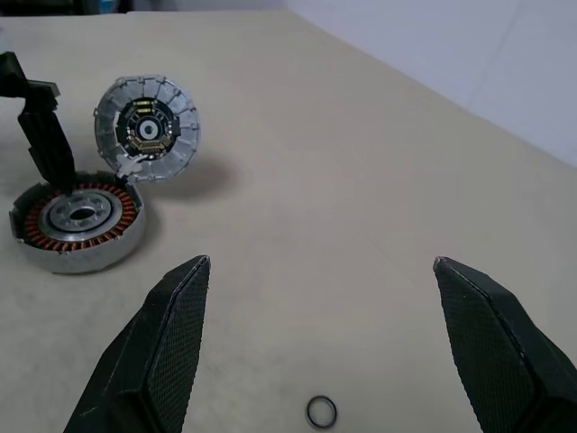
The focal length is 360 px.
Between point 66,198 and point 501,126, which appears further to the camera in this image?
point 501,126

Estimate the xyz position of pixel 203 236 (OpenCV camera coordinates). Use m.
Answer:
(-0.053, 0.014, 0.232)

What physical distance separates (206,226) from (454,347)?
0.586 ft

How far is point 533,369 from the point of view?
0.063m

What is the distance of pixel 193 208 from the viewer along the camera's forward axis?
25.0cm

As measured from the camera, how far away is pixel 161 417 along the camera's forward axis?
6.6cm

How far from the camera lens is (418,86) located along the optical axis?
0.626 m

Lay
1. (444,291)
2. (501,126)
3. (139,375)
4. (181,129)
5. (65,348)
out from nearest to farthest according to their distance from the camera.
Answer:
(139,375) < (444,291) < (65,348) < (181,129) < (501,126)

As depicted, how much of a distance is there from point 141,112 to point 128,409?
0.663ft

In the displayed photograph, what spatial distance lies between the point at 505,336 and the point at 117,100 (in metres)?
0.232

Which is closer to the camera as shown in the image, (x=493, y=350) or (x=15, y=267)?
(x=493, y=350)

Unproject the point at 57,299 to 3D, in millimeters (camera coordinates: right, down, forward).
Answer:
(-118, 44, 183)

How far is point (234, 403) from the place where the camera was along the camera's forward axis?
15.9 cm

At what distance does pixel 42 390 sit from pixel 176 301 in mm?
118

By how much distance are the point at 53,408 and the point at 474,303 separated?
0.535 ft

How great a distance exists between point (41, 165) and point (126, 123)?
0.180 feet

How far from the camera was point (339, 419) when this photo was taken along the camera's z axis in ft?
0.518

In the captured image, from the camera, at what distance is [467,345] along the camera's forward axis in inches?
3.32

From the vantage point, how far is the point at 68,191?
0.700 ft

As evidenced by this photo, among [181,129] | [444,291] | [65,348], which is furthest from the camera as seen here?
[181,129]

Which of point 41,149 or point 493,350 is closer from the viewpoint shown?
point 493,350

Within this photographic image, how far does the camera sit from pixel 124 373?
6.3 cm

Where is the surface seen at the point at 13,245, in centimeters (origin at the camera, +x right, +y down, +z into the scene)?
(-15.8, 1.8, 20.4)
